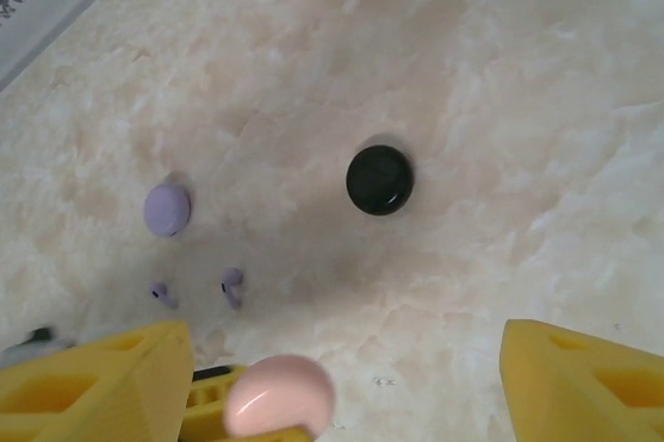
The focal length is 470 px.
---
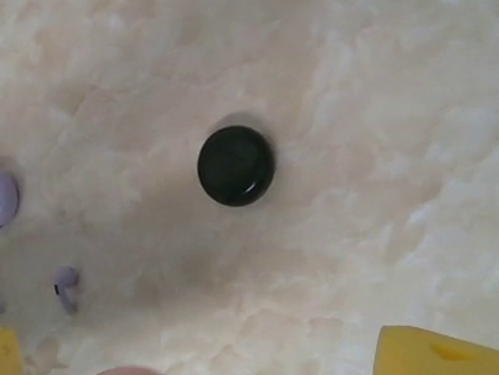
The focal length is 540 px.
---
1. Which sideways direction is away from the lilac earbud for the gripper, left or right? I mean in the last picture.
right
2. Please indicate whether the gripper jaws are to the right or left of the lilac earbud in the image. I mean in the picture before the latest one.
right
